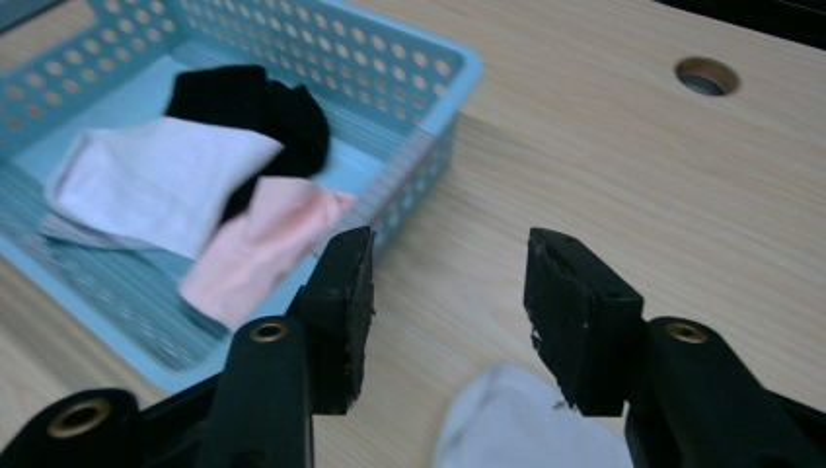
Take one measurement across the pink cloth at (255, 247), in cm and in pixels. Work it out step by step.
Actual size ≈ 9.6 cm
Endpoints: (199, 311), (314, 181)
Size in the image = √((314 - 199)² + (311 - 181)²) = 174 px
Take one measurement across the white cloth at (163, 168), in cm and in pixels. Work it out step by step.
Actual size ≈ 8.0 cm
Endpoints: (148, 243), (173, 119)
Size in the image = √((173 - 148)² + (243 - 119)²) = 126 px
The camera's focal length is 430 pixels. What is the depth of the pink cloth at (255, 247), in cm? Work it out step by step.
Depth = focal length × actual size / size in the image = 430 × 9.6 / 174 = 23.7 cm
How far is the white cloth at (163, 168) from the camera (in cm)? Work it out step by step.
Depth = focal length × actual size / size in the image = 430 × 8.0 / 126 = 27.3 cm
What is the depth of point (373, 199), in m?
0.177
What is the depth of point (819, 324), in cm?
23.2
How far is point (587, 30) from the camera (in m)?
0.372
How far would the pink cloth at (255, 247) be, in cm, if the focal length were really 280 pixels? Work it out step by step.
Depth = focal length × actual size / size in the image = 280 × 9.6 / 174 = 15.4 cm
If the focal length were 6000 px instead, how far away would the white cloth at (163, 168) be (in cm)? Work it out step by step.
Depth = focal length × actual size / size in the image = 6000 × 8.0 / 126 = 381.0 cm
